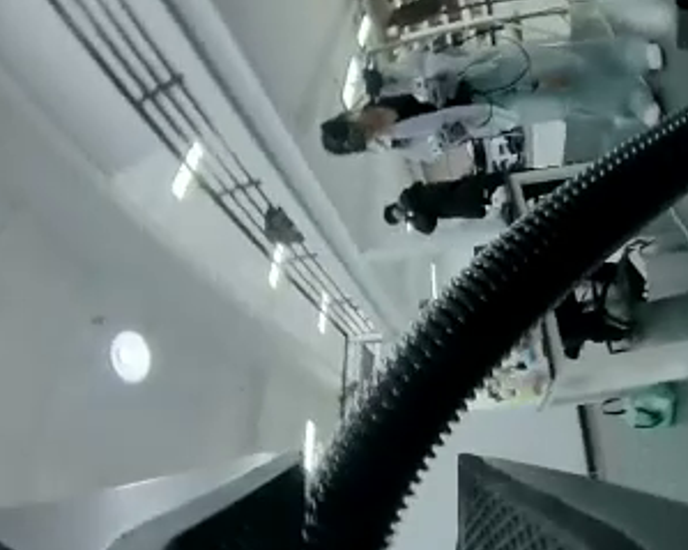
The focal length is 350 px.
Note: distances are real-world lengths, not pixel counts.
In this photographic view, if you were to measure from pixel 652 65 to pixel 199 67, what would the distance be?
283.9 centimetres

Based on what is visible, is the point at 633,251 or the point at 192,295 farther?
the point at 192,295

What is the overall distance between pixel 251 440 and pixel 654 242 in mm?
6718

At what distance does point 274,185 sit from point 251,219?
1002 mm

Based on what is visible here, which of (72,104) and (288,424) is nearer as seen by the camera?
(72,104)

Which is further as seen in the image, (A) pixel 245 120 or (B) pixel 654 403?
(A) pixel 245 120

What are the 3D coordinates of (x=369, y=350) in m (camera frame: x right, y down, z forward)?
(0.479, 1.460, 6.558)

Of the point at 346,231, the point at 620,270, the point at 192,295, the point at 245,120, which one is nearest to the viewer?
the point at 620,270

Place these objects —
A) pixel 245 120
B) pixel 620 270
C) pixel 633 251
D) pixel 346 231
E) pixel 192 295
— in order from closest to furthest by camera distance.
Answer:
1. pixel 633 251
2. pixel 620 270
3. pixel 245 120
4. pixel 346 231
5. pixel 192 295

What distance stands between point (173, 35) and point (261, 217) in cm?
229.6

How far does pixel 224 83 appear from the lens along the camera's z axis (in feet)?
8.272

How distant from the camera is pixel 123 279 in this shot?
14.781 feet

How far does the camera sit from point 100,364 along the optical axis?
405.0 cm

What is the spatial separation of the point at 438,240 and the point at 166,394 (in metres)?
4.456

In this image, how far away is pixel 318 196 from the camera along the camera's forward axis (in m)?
3.512

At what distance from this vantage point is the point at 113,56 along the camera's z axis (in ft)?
8.171

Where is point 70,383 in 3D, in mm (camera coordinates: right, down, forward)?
(-3412, 1295, 3648)

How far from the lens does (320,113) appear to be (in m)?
3.753

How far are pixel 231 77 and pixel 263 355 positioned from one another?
5493mm

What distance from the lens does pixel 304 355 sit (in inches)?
310.55

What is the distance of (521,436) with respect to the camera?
10.900ft

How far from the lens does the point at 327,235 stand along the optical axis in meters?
4.016

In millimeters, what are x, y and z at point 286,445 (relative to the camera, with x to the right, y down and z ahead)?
(-1274, 3636, 6987)
